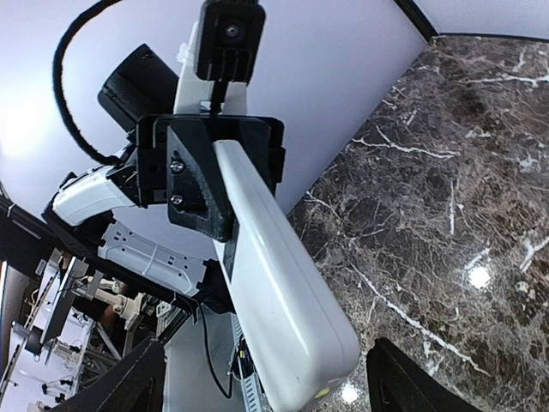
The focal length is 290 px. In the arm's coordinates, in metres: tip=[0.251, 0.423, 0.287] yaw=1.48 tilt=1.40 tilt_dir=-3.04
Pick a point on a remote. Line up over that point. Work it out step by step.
Remote: pixel (274, 292)
Going straight down, the gripper lands at: (267, 355)
Gap right in the picture ≈ 0.022 m
Gap up in the picture ≈ 0.010 m
Picture right, in the arm's axes = (cos(yaw), sin(yaw)) = (cos(1.48), sin(1.48)) = (0.091, 0.996)
Picture up, in the arm's axes = (-sin(yaw), cos(yaw)) = (-0.996, 0.091)
Move = gap right × picture right + gap up × picture up = 0.022 × (0.091, 0.996) + 0.010 × (-0.996, 0.091) = (-0.008, 0.023) m
New position = tip + move = (0.251, 0.423) + (-0.008, 0.023) = (0.243, 0.446) m
Distance to move = √((-0.008)² + 0.023²) = 0.024 m
Lined up already (within 0.02 m)? 0.024 ≥ 0.02, so no
